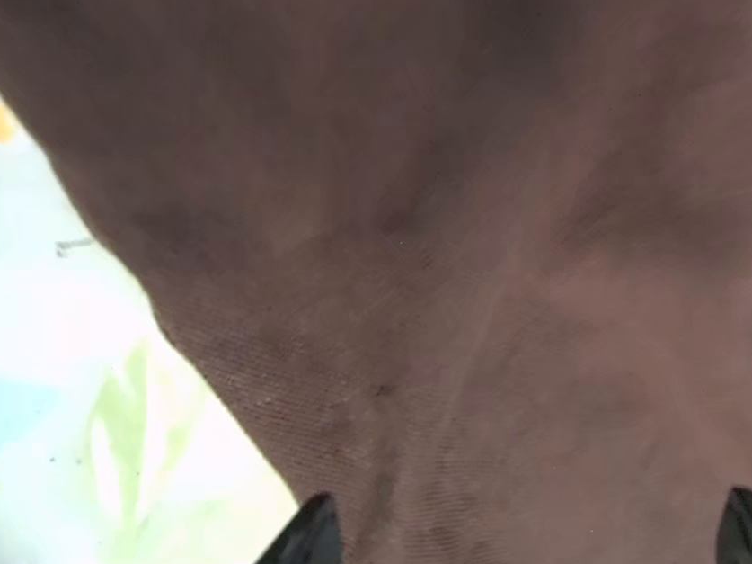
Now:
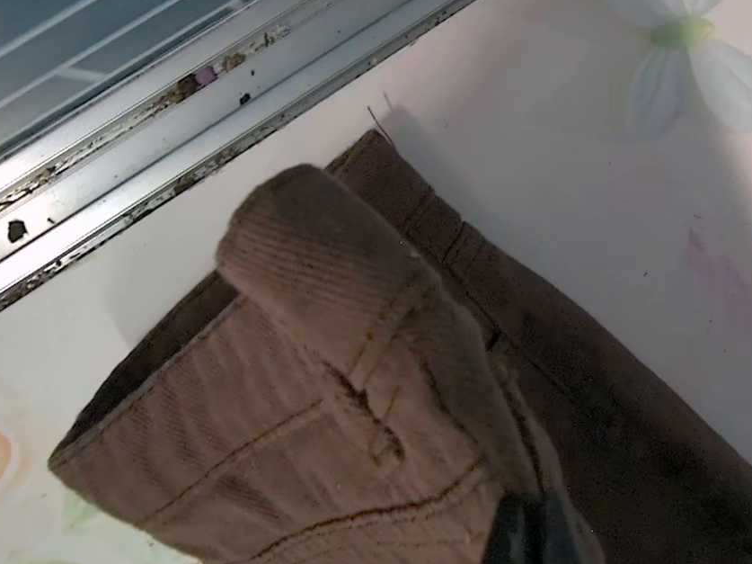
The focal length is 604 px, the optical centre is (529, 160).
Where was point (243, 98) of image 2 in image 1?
out of view
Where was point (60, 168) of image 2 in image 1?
out of view
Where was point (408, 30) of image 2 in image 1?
out of view
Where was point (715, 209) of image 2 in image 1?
out of view
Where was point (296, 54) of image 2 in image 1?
out of view
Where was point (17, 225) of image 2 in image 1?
out of view
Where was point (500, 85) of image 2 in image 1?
out of view
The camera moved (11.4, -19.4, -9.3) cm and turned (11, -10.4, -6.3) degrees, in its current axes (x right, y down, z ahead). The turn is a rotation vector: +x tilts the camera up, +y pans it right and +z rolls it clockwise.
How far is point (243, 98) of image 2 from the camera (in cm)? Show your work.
Match in image 1: out of view, so can't triangulate
Estimated depth ~ 29.0 cm
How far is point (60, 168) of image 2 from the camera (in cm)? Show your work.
Match in image 1: out of view, so can't triangulate
Estimated depth ~ 27.8 cm
